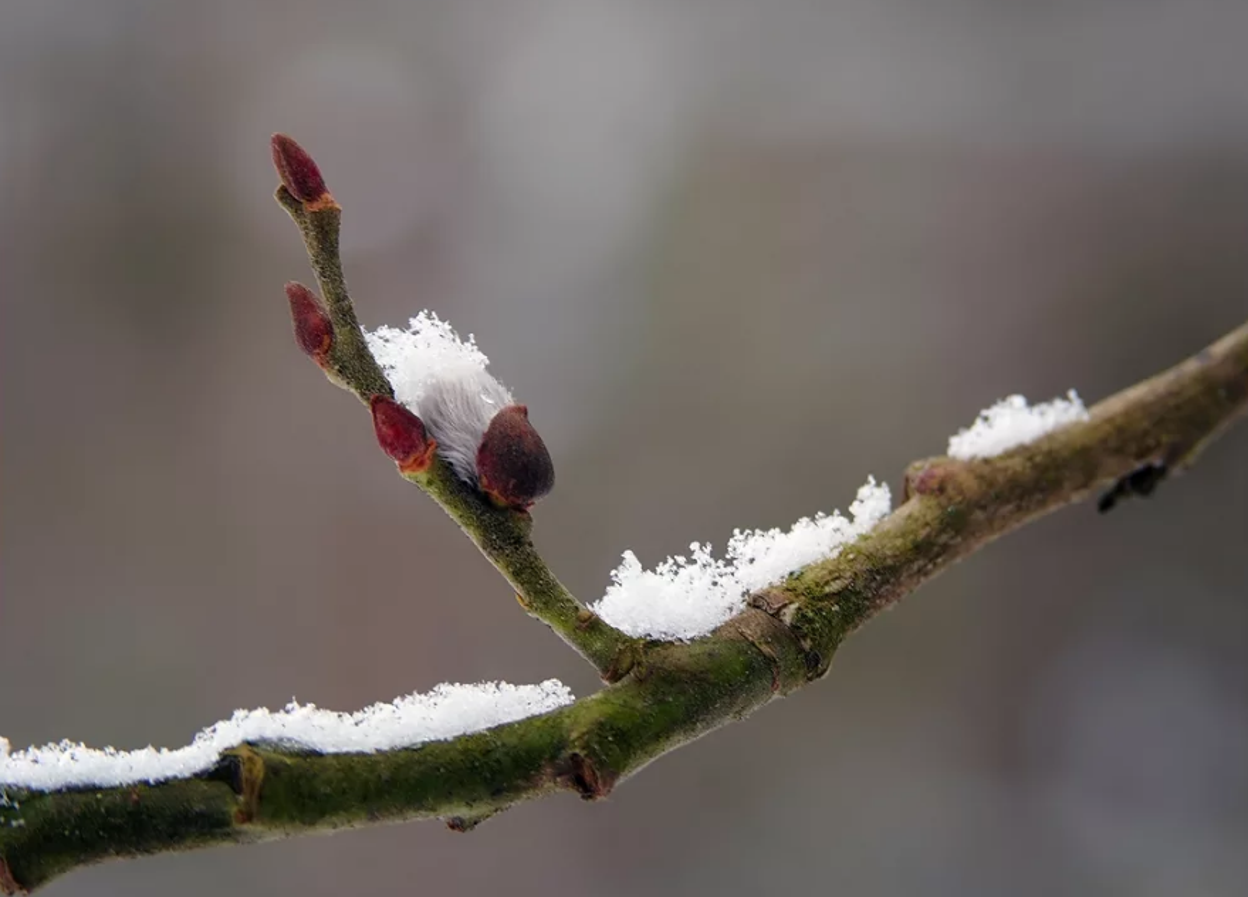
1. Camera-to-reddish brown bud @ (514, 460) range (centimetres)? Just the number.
7.7
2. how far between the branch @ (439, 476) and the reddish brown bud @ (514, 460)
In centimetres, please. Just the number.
0.5
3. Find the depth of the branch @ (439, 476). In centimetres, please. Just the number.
7.7
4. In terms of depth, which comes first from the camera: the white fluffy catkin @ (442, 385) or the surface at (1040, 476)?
white fluffy catkin @ (442, 385)
